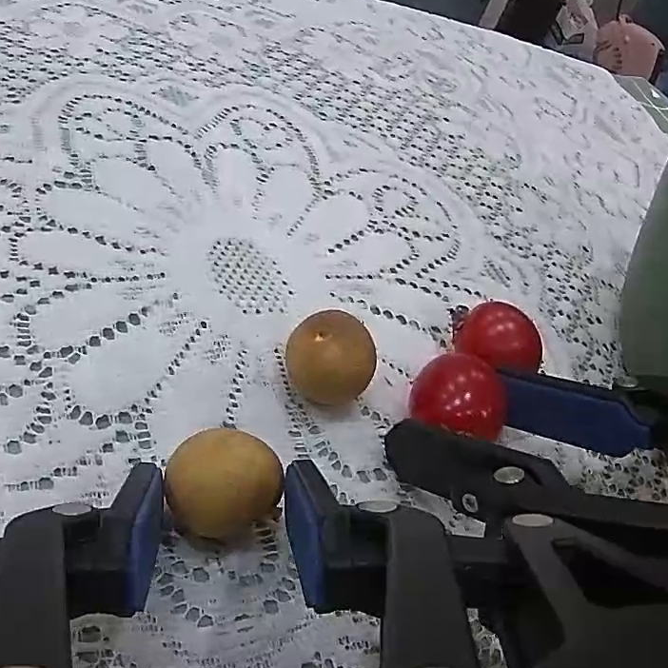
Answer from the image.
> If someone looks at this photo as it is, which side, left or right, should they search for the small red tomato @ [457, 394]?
Right
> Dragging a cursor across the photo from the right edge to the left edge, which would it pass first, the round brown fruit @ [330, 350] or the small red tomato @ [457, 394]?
The small red tomato
